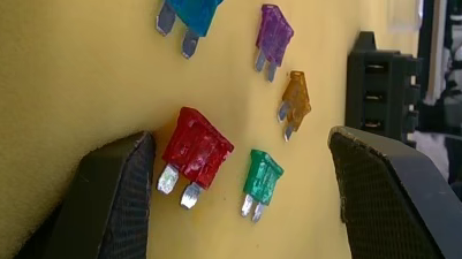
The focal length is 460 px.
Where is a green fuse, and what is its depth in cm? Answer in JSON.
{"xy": [264, 172], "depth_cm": 14.5}
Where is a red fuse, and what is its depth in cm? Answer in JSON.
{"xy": [197, 149], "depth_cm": 10.4}
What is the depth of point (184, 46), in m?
0.105
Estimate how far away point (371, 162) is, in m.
0.076
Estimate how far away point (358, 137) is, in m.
0.088
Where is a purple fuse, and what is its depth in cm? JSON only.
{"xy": [274, 33], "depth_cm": 14.5}
